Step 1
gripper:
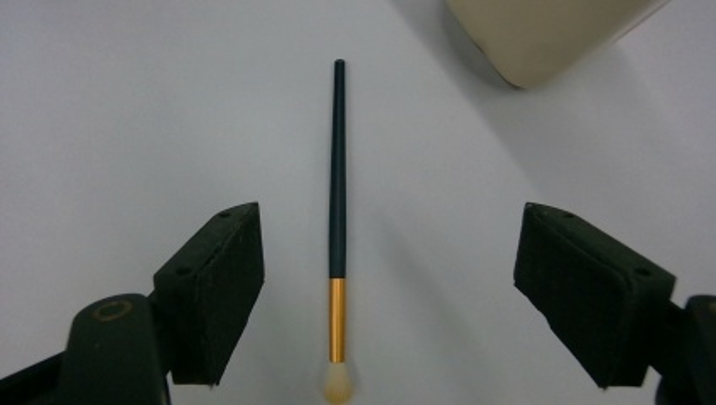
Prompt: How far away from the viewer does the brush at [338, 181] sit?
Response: 173 mm

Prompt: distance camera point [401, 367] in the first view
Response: 163 mm

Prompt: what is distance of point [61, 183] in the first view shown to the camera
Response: 165 mm

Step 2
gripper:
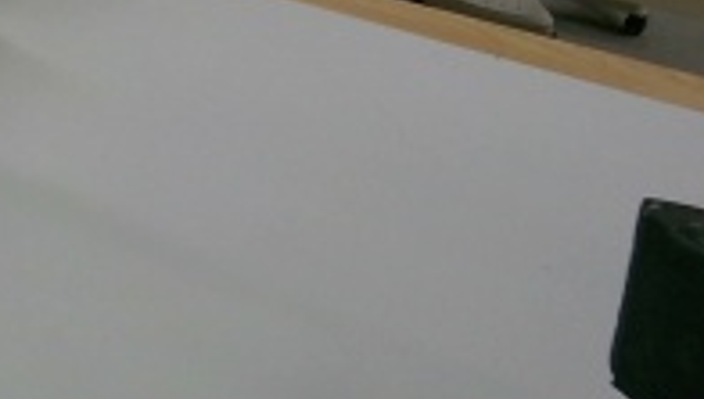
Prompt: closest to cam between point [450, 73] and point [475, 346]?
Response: point [475, 346]

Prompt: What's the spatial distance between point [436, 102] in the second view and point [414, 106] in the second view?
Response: 12 mm

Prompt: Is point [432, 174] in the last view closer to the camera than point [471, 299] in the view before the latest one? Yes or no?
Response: no

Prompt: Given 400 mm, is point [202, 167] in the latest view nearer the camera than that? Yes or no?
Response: yes

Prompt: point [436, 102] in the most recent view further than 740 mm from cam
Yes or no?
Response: no

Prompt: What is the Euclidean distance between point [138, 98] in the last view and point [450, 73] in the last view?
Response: 148 mm

